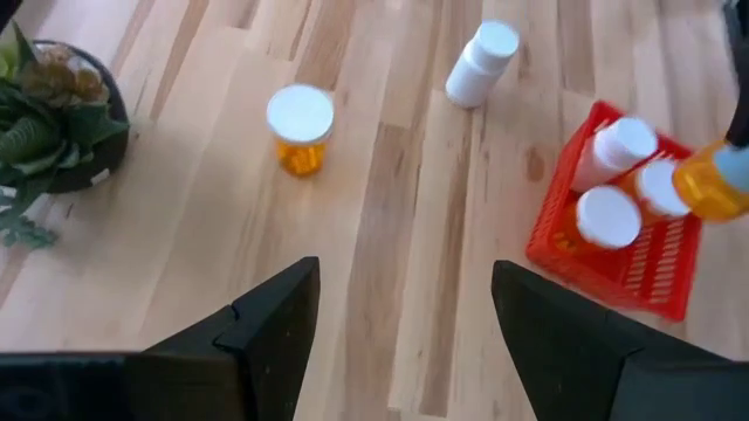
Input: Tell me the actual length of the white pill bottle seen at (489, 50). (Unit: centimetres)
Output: Probably 7.7 cm.
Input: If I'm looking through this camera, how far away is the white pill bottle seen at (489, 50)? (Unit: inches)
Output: The white pill bottle seen at (489, 50) sits about 11.7 in away.
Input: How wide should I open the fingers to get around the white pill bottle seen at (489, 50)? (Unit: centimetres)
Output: About 3.7 cm across.
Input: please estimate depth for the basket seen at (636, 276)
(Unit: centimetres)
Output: I'd say 31.5 cm.
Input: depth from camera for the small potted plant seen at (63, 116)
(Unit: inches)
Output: 8.7 in, roughly.
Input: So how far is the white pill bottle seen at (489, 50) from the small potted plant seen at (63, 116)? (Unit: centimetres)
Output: Straight line: 29.3 cm.
